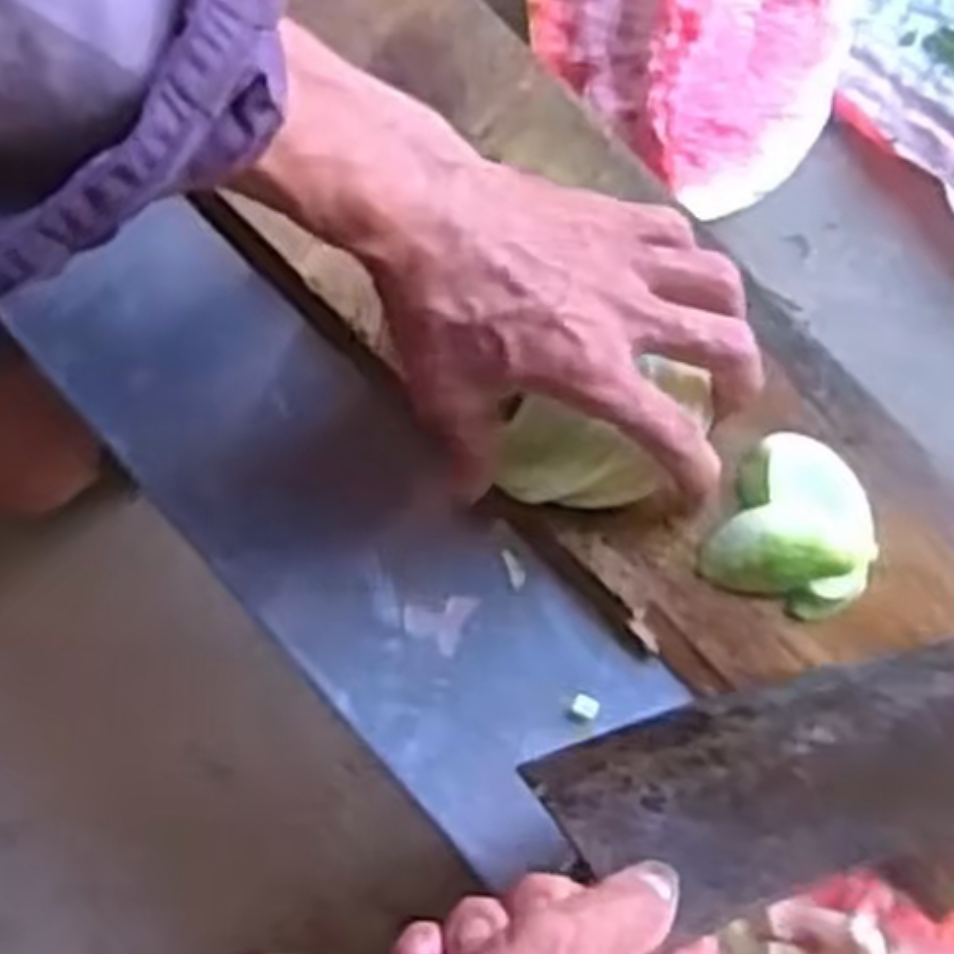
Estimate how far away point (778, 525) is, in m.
0.595
